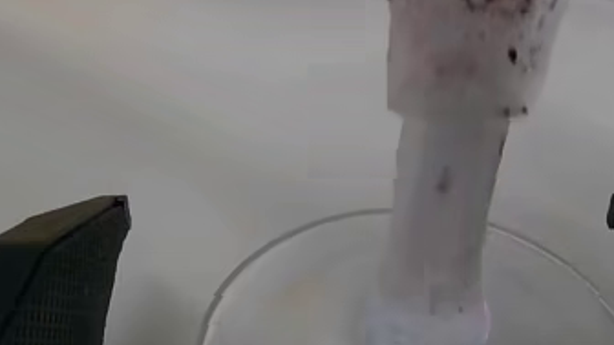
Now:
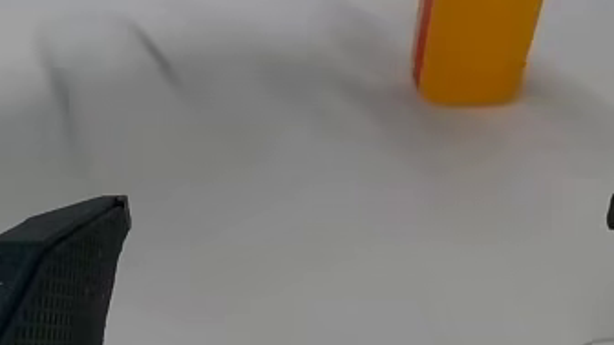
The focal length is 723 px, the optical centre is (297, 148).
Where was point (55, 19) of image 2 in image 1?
out of view
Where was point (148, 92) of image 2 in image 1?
out of view
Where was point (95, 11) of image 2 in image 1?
out of view
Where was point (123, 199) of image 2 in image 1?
on the gripper
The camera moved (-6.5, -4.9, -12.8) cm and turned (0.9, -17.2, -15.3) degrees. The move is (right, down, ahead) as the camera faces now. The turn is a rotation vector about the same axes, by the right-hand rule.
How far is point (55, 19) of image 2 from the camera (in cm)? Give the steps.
In image 1: out of view, so can't triangulate
Depth by eye ≈ 44.0 cm
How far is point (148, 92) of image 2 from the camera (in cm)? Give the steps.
In image 1: out of view, so can't triangulate
Depth by eye ≈ 37.8 cm
